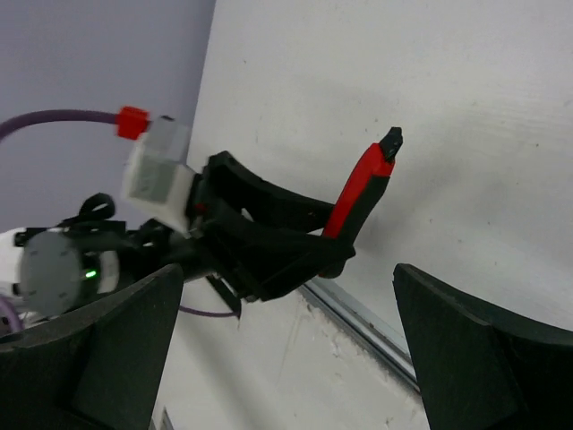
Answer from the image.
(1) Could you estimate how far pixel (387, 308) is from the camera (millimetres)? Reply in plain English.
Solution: Looking through the camera, pixel (387, 308) is about 351 millimetres away.
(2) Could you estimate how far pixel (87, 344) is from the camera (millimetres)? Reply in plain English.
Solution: Looking through the camera, pixel (87, 344) is about 80 millimetres away.
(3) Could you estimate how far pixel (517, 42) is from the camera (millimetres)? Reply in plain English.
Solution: Looking through the camera, pixel (517, 42) is about 264 millimetres away.
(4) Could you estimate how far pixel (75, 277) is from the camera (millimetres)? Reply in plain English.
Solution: Looking through the camera, pixel (75, 277) is about 220 millimetres away.
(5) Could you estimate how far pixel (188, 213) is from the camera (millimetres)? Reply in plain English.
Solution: Looking through the camera, pixel (188, 213) is about 243 millimetres away.
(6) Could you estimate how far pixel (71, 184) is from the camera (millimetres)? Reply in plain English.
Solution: Looking through the camera, pixel (71, 184) is about 711 millimetres away.
